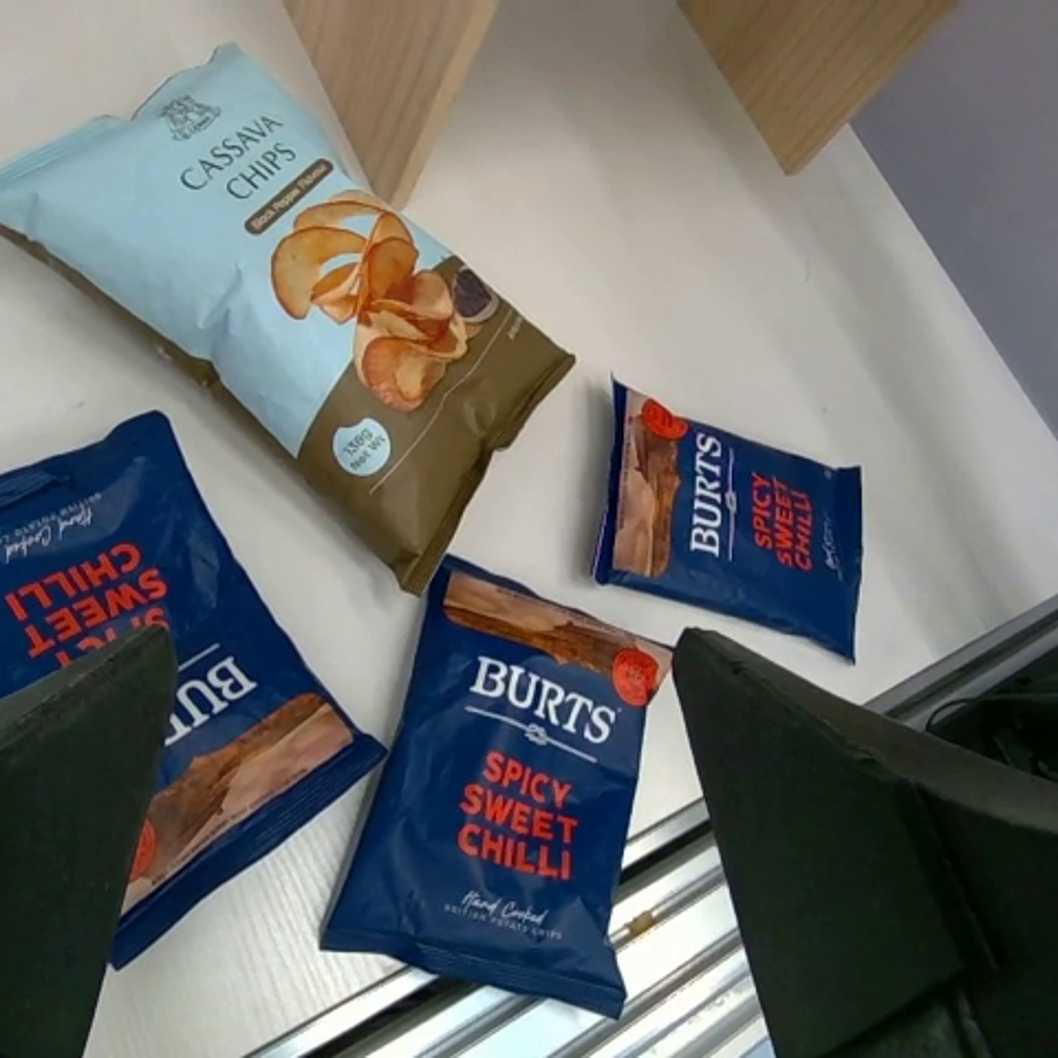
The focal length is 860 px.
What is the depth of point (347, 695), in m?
0.408
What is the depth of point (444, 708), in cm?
39.6
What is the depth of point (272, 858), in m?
0.368
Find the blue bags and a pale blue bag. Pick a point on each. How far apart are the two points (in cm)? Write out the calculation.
Blue bags: at (131, 556), depth ~ 36.8 cm
Pale blue bag: at (263, 287), depth ~ 38.2 cm
Offset across the image ~ 13.1 cm
Depth offset = 38.2 - 36.8 = 1.4 cm
Distance = sqrt(offset across the image**2 + depth offset**2) = sqrt(13.1**2 + 1.4**2) = 13.2 cm
